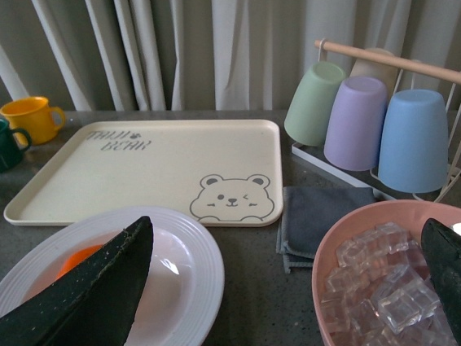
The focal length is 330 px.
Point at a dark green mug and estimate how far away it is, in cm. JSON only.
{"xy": [11, 154], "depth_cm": 53.7}
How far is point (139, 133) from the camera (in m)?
0.619
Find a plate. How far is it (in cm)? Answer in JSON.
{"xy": [180, 303], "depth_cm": 32.0}
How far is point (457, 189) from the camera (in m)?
0.470
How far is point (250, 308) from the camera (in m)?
0.321
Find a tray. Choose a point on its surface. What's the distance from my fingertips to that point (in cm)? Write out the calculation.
Where the fingertips would meet: at (286, 227), depth ~ 10.0 cm
Tray: at (214, 171), depth ~ 51.5 cm
Ahead = object depth - fingertip depth = 51.5 - 10.0 = 41.5 cm
Right of the fingertips ~ -8.1 cm
Down from the fingertips ~ 0.4 cm
Total distance = sqrt(ahead**2 + right**2 + down**2) = sqrt(41.5**2 + (-8.1)**2 + 0.4**2) = 42.3 cm
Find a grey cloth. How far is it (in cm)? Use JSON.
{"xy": [312, 211], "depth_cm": 41.8}
